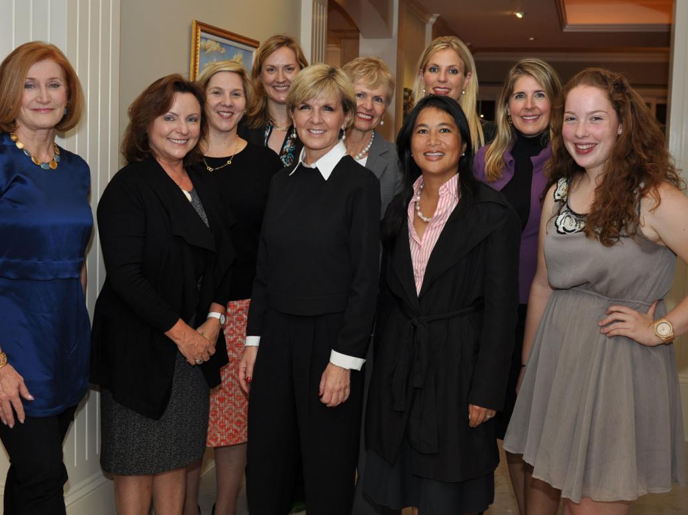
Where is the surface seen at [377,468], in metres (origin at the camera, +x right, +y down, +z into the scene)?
(0.11, 0.72, 2.44)

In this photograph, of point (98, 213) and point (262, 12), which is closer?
point (98, 213)

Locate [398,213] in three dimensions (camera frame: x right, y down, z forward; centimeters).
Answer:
(19, -15, 250)

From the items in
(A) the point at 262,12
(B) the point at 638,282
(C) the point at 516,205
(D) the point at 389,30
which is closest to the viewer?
(B) the point at 638,282

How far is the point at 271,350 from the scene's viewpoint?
8.37 ft

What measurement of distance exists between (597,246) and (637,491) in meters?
0.74

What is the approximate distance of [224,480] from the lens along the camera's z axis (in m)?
3.17

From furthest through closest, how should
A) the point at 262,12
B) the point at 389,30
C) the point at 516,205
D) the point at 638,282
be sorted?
the point at 389,30 → the point at 262,12 → the point at 516,205 → the point at 638,282

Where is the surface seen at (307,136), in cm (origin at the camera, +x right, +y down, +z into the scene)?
(-13, -43, 256)

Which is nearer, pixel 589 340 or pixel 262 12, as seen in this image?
pixel 589 340

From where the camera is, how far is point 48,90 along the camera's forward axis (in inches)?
89.7

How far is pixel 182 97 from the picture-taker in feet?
8.60

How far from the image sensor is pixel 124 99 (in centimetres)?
325

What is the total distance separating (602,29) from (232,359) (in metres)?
10.4

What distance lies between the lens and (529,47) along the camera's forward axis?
1362 centimetres

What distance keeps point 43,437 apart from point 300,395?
0.84 meters

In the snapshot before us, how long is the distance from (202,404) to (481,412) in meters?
1.07

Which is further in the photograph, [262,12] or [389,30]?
[389,30]

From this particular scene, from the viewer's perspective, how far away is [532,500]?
8.85 feet

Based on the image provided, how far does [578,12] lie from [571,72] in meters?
2.72

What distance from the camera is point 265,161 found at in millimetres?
3055

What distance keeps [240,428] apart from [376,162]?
4.21 feet

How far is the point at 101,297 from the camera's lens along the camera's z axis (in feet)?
8.53
